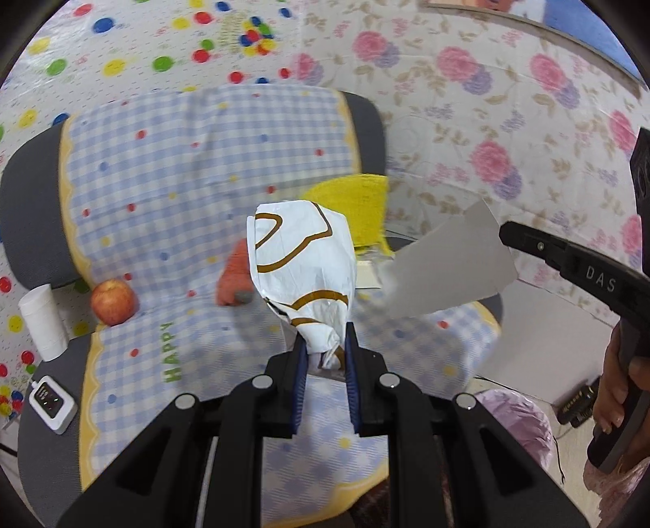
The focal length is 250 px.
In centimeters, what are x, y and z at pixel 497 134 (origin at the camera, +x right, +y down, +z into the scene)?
(42.2, -34.0, 43.0)

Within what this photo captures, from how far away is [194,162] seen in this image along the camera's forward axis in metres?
0.32

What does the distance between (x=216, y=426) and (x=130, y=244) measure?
1.222ft

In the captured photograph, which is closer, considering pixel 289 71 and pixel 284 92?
pixel 284 92

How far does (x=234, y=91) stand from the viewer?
0.34 metres

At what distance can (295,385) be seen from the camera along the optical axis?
7.8cm

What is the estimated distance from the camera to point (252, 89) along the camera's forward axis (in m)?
0.36

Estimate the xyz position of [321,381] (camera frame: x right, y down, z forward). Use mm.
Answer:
(-2, 106, 232)

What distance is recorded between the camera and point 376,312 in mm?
341

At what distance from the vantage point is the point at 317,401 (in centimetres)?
21.4

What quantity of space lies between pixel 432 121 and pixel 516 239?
1.793 ft

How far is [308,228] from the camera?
149mm

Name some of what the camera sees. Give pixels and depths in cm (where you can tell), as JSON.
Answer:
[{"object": "red apple", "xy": [113, 301], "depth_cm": 27.8}, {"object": "pale purple bag", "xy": [516, 423]}, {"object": "white paper roll", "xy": [43, 323]}, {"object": "checked cloth", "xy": [183, 171], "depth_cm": 31.2}]

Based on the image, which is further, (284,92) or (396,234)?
(396,234)

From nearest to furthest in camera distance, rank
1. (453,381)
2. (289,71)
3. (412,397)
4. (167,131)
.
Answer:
1. (412,397)
2. (453,381)
3. (167,131)
4. (289,71)

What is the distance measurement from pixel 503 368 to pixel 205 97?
43.08 inches

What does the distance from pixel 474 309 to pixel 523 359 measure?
0.55 m

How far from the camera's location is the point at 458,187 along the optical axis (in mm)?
557
